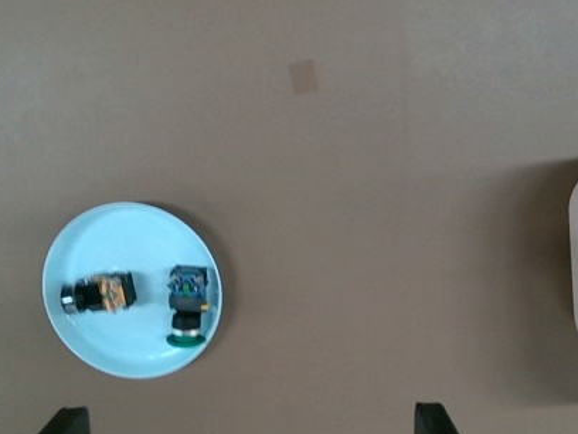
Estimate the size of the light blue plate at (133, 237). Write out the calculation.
Real size ≈ 18.9 cm
Edge pixels: (43, 290), (221, 290)
Size in pixels = 221 - 43 = 178 px
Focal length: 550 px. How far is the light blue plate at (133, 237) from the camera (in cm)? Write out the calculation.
Distance from the camera = focal length * real size / size in pixels = 550 * 18.9 / 178 = 58.4 cm
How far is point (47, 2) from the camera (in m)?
0.53
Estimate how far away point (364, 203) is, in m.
0.55
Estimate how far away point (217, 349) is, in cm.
58.2
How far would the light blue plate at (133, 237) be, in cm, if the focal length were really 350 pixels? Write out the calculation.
Distance from the camera = focal length * real size / size in pixels = 350 * 18.9 / 178 = 37.2 cm
